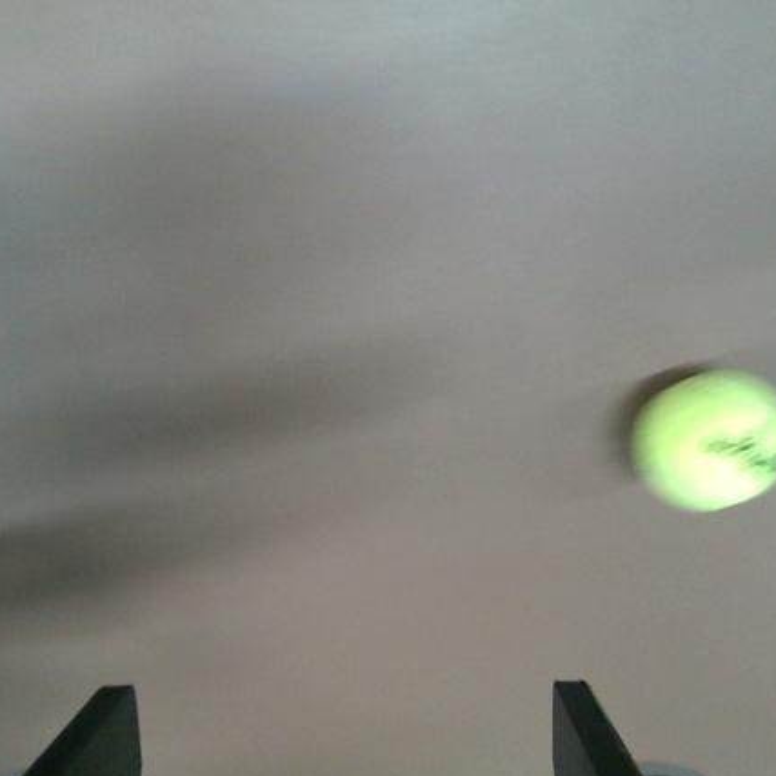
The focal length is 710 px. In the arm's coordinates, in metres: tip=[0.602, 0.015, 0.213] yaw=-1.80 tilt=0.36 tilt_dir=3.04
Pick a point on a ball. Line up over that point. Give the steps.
Ball: pixel (716, 440)
Going straight down, the gripper lands at: (346, 367)
Error right in the image ≈ 0.170 m
Error up in the image ≈ -0.022 m
Image right, in the arm's axes = (cos(yaw), sin(yaw)) = (cos(-1.80), sin(-1.80)) = (-0.227, -0.974)
Image up, in the arm's axes = (-sin(yaw), cos(yaw)) = (0.974, -0.227)
Move = error right · image right + error up · image up = 0.170 · (-0.227, -0.974) + (-0.022) · (0.974, -0.227) = (-0.060, -0.161) m
New position = tip + move = (0.602, 0.015) + (-0.060, -0.161) = (0.542, -0.146) m
Distance to move = √((-0.060)² + (-0.161)²) = 0.172 m
Lined up before the move (within 0.02 m)? 0.172 ≥ 0.02, so no
